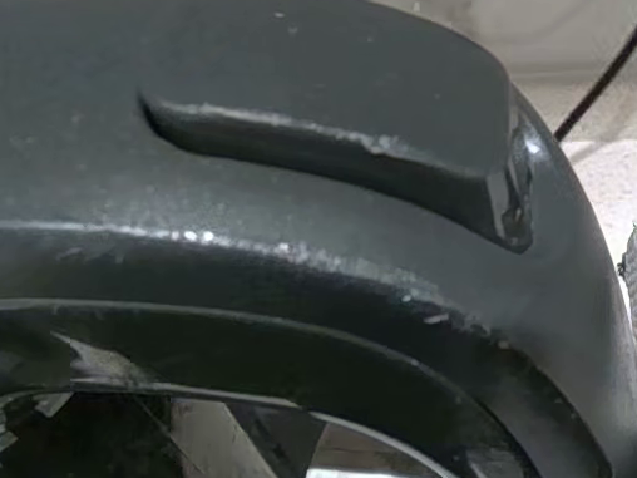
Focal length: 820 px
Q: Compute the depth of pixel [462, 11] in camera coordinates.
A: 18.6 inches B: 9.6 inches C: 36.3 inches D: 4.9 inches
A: A
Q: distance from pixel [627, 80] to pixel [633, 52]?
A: 0.8 inches.
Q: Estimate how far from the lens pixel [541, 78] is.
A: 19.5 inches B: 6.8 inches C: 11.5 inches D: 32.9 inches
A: A
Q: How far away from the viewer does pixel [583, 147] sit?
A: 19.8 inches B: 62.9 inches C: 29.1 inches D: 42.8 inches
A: A
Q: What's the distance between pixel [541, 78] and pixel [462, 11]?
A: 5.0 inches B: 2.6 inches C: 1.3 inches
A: B
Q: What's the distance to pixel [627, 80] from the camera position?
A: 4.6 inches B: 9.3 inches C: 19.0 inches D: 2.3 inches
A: C
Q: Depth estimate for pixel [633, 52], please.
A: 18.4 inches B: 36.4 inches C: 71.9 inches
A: A
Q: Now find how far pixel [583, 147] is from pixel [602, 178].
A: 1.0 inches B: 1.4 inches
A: A
